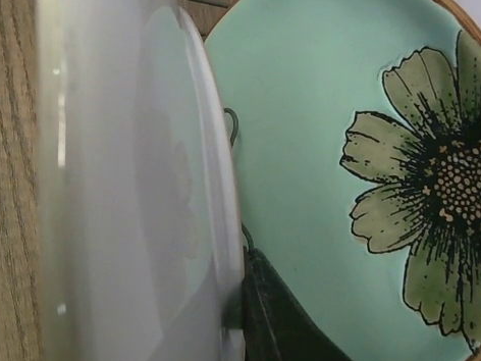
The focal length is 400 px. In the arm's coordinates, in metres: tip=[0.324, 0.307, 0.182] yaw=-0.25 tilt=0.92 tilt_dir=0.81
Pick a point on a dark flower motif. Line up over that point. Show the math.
Dark flower motif: pixel (458, 186)
Where the gripper would land: (49, 266)
Gap right in the picture ≈ 0.093 m
Gap up in the picture ≈ 0.028 m
Picture right, in the arm's axes = (cos(yaw), sin(yaw)) = (cos(-0.25), sin(-0.25)) = (0.969, -0.247)
Picture up, in the arm's axes = (-sin(yaw), cos(yaw)) = (0.247, 0.969)
Move = gap right × picture right + gap up × picture up = 0.093 × (0.969, -0.247) + 0.028 × (0.247, 0.969) = (0.097, 0.004) m
New position = tip + move = (0.324, 0.307) + (0.097, 0.004) = (0.421, 0.311) m
Length of the move = √(0.097² + 0.004²) = 0.097 m
Already lined up (within 0.02 m)? 0.097 ≥ 0.02, so no
